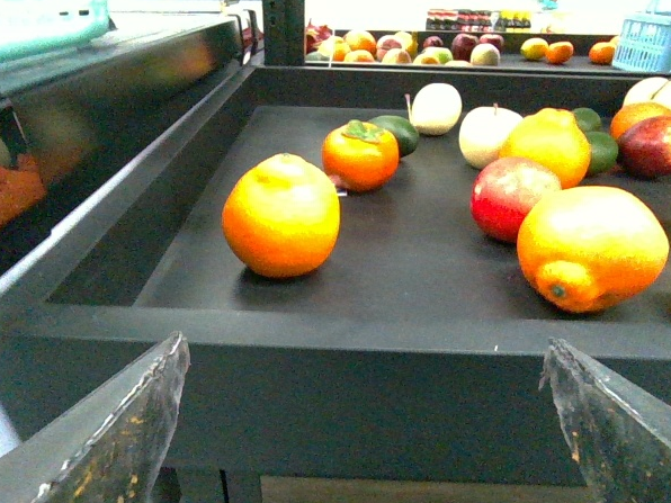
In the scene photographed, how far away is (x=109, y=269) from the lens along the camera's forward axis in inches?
10.64

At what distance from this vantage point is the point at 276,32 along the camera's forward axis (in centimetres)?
82.9

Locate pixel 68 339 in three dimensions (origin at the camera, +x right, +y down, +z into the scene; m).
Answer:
(-0.110, 0.036, 0.181)

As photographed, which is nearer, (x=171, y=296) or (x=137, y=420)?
(x=137, y=420)

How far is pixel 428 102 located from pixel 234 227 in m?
0.463

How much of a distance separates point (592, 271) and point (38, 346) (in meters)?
0.300

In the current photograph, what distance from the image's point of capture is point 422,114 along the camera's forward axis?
68.5 centimetres

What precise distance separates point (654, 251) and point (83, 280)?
0.333 meters

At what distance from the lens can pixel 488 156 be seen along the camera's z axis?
1.817ft

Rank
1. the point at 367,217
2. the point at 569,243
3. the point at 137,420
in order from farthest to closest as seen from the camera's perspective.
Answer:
the point at 367,217, the point at 569,243, the point at 137,420

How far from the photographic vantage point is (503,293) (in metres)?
0.339

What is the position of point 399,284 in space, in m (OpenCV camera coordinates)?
(0.050, 0.026, 0.353)

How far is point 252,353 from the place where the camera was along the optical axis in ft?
0.632

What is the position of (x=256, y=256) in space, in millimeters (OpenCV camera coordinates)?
(-58, 3, 324)

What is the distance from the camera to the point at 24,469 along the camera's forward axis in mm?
60

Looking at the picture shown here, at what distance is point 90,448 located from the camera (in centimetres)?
6.5

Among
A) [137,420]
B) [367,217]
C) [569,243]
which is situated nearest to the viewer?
[137,420]

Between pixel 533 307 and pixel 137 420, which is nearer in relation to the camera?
pixel 137 420

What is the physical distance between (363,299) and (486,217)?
0.146 meters

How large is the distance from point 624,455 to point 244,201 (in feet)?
0.901

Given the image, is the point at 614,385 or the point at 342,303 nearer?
the point at 614,385

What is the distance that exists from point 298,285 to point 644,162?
0.465m

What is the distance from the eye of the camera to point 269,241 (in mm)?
315
